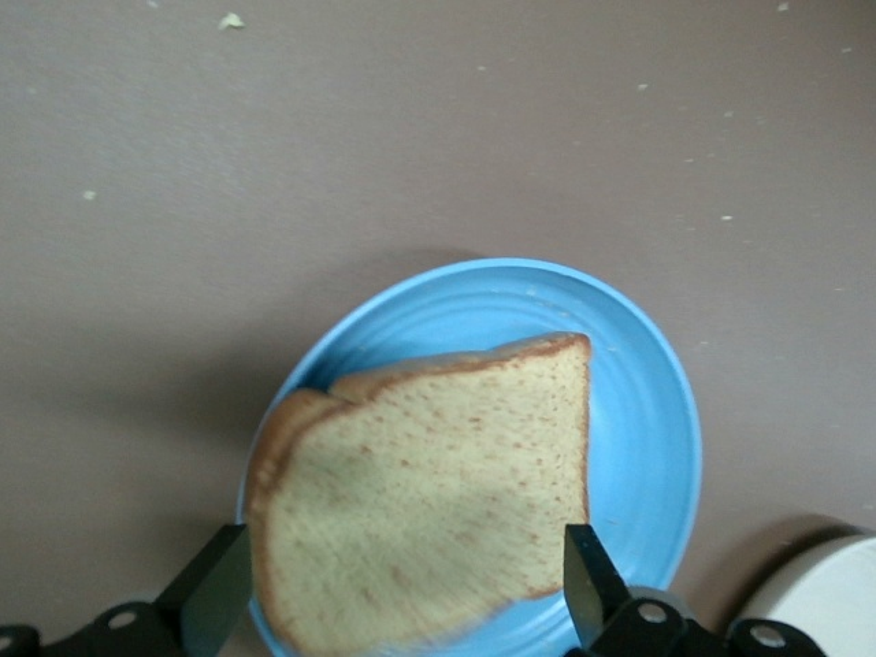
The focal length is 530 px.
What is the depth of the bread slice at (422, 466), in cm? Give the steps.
Real span ≈ 10.5 cm
Opposite edges: (403, 363), (453, 632)
Span in pixels = sqrt((453 - 403)^2 + (632 - 363)^2) = 274 px
Depth = focal length * real span / span in pixels = 530 * 10.5 / 274 = 20.3 cm
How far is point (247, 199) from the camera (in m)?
0.19
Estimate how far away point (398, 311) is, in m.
0.20
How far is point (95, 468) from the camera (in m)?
0.19
